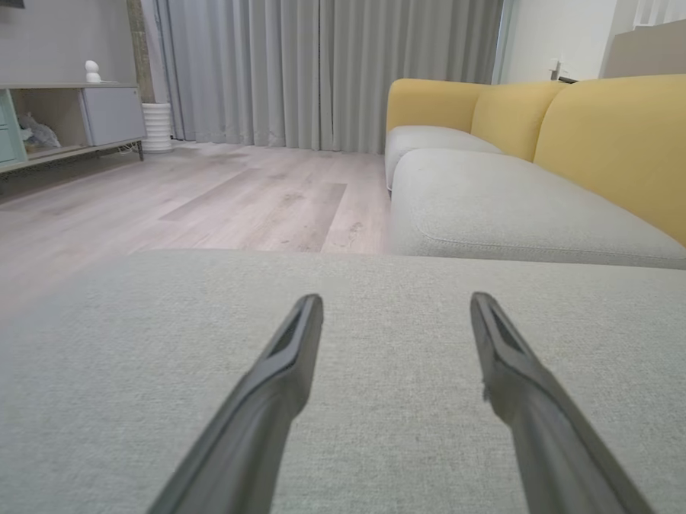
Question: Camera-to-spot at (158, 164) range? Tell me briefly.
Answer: Around 2.69 meters.

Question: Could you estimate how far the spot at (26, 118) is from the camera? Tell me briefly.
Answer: 2.12 meters, roughly.

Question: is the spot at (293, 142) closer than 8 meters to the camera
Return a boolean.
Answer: True

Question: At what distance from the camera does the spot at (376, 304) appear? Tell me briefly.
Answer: It's 0.33 meters away.

